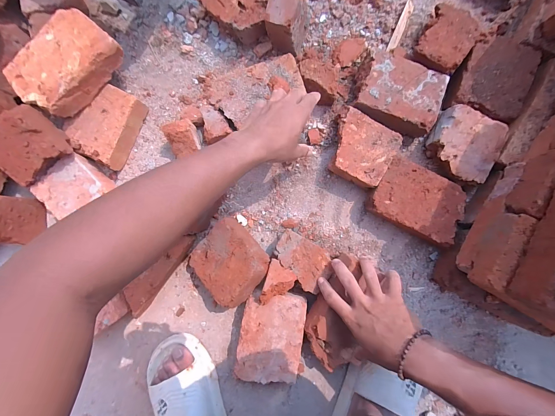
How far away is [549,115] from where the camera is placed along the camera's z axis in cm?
42.8

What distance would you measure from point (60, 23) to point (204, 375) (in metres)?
0.643

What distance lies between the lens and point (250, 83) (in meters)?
0.462

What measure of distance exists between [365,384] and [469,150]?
42.1 cm

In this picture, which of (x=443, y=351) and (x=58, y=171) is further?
(x=58, y=171)

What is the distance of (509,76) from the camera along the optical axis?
0.436m

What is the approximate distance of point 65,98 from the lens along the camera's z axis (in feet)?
1.416

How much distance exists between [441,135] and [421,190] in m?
0.097

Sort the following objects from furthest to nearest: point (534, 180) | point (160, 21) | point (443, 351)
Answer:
point (160, 21) → point (534, 180) → point (443, 351)

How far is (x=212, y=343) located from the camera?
50.2 cm

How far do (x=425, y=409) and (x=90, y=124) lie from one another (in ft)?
2.585

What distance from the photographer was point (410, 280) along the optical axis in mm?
481

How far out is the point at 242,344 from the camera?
0.449 metres

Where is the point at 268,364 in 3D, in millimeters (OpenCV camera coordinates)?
(-15, 264, 443)

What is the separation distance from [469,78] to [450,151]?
126mm

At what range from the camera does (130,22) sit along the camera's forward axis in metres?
0.525

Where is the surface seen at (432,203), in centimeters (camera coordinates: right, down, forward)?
(26.0, -0.7, 44.0)

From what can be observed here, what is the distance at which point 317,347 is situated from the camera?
17.29 inches

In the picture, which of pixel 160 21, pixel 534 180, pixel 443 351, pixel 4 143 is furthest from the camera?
pixel 160 21

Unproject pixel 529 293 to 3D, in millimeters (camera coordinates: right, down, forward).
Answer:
(282, 96, 295)

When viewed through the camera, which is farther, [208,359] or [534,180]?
[208,359]

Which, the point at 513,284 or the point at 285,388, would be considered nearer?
the point at 513,284

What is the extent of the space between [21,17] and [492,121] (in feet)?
2.848
